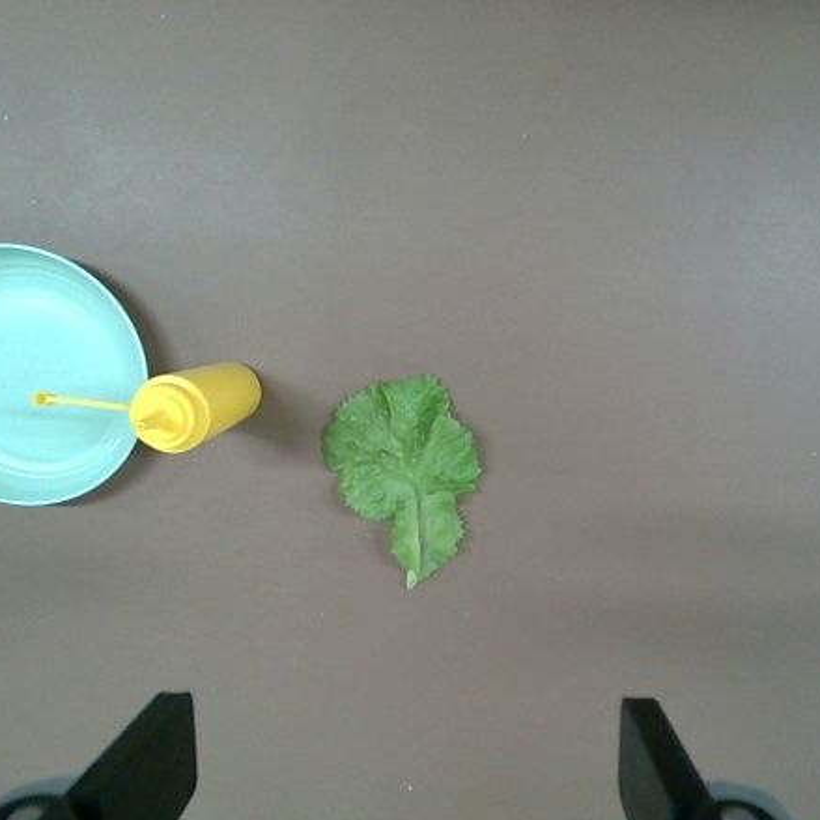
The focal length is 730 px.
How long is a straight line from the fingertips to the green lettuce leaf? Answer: 16.3 inches.
